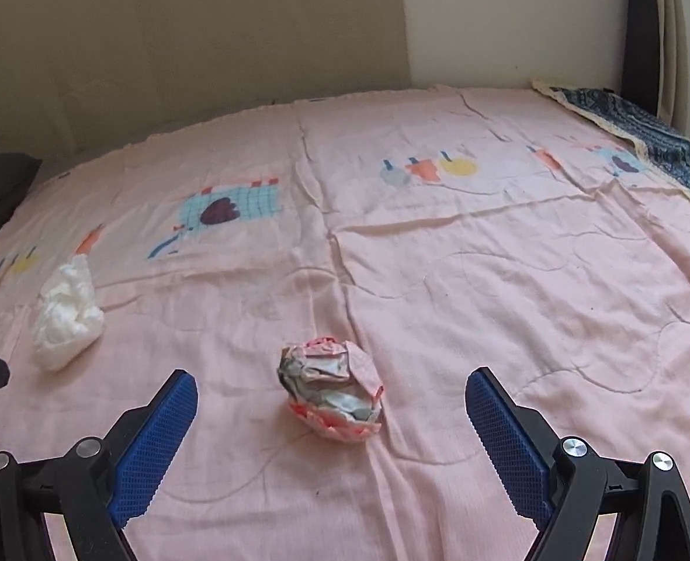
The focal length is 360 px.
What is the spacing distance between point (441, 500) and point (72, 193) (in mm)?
695

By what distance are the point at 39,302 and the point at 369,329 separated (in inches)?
13.11

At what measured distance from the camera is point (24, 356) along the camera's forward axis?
22.8 cm

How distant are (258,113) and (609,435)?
2.348ft

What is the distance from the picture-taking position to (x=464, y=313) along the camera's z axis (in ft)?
0.766

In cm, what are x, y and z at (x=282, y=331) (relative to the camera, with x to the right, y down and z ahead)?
(-4.1, 3.4, 23.5)

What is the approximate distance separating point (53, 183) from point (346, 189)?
2.221 feet

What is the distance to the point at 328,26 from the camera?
62.6 cm

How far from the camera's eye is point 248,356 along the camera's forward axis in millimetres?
222

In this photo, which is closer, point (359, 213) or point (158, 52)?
point (359, 213)

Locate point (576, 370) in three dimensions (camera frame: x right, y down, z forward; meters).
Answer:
(0.147, 0.057, 0.188)

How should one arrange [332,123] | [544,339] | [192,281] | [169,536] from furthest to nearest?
1. [332,123]
2. [192,281]
3. [544,339]
4. [169,536]

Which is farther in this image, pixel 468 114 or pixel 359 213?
pixel 468 114

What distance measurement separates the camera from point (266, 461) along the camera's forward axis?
0.170m

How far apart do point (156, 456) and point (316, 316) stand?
16.9cm

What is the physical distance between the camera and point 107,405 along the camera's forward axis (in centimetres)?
19.6

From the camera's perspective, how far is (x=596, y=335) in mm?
204

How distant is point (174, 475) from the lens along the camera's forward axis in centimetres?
16.2

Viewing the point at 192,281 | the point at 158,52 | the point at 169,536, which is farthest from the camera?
the point at 158,52

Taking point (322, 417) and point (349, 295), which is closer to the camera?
point (322, 417)

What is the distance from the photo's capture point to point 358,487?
155mm

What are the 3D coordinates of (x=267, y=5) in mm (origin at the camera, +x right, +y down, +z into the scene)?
(-152, -573, 576)
